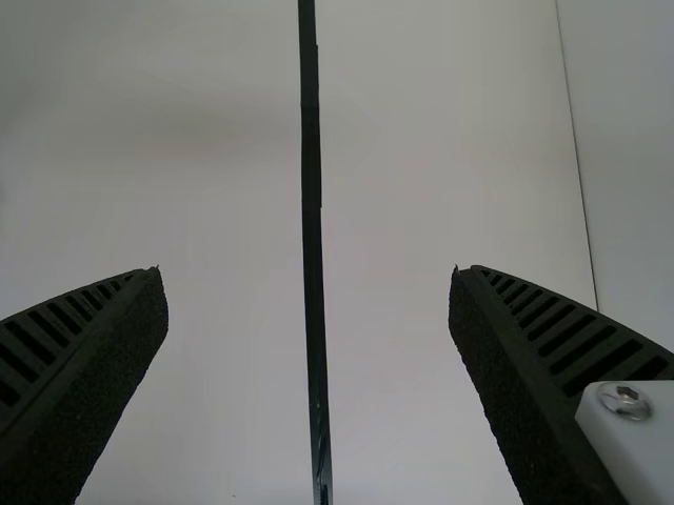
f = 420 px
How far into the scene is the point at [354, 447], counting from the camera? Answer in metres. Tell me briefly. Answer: The point at [354, 447] sits 0.373 m from the camera.
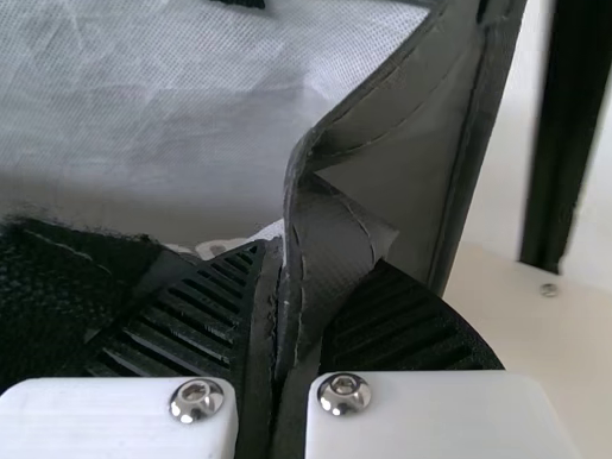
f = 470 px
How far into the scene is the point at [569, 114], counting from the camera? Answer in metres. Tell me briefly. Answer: The point at [569, 114] sits 0.299 m from the camera.
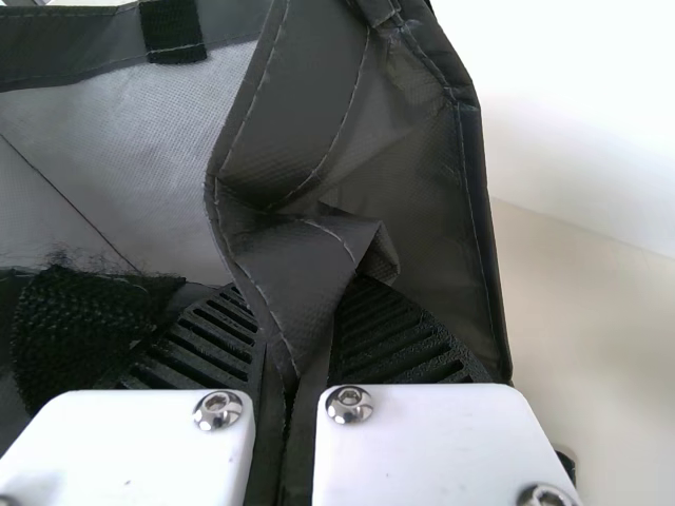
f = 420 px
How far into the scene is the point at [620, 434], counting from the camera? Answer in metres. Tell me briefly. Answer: The point at [620, 434] sits 0.295 m from the camera.
